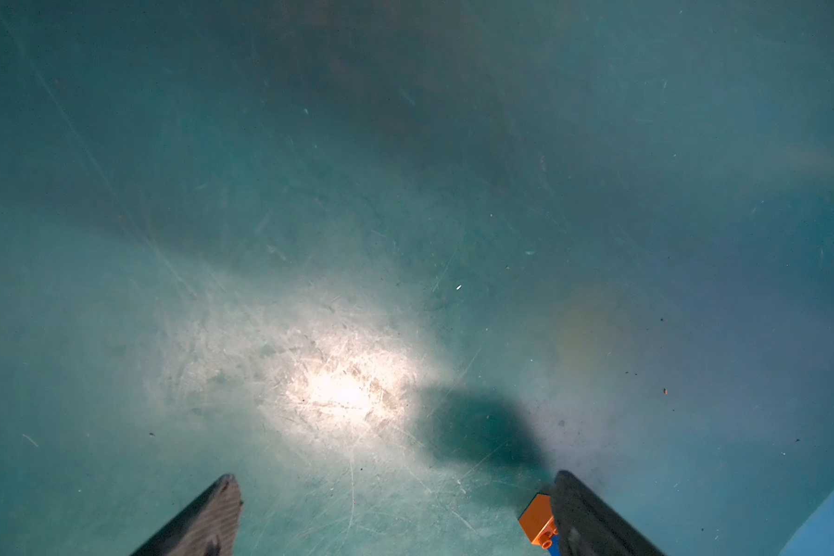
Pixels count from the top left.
Input: Forward distance along the approach axis, fingertips to the orange lego brick?
Output: That'd be 9.1 cm.
Input: Determine the lateral and vertical displacement of the end effector required to align it with the orange lego brick in the gripper frame.
Output: The move is 12.1 cm to the right and 19.4 cm down.
